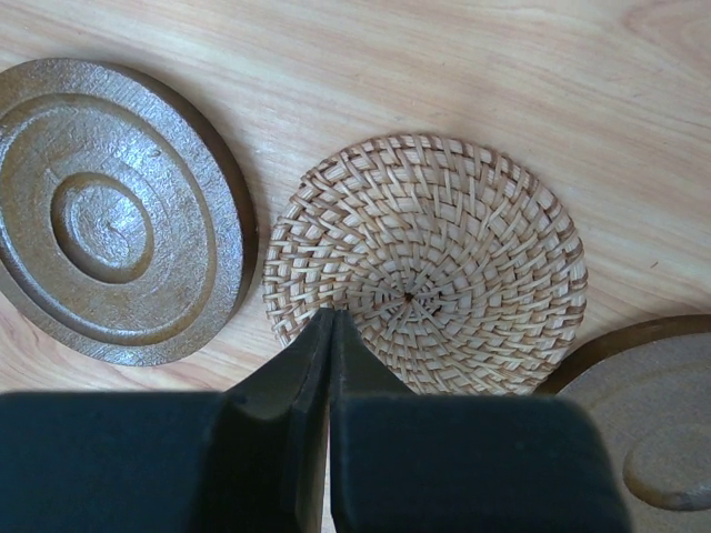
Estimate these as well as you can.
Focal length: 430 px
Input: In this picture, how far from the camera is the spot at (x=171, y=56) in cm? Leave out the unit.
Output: 13.4
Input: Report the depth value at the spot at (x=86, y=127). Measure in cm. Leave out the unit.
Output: 13.7
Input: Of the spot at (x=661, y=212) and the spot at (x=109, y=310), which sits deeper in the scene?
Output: spot at (x=109, y=310)
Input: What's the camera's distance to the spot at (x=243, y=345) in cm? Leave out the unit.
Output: 16.9
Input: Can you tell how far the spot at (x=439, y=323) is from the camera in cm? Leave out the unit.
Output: 14.5
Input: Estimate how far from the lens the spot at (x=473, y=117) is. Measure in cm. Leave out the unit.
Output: 12.6
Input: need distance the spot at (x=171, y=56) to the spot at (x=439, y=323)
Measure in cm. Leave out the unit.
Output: 12.1
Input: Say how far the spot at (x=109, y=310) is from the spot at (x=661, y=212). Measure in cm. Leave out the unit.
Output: 19.0
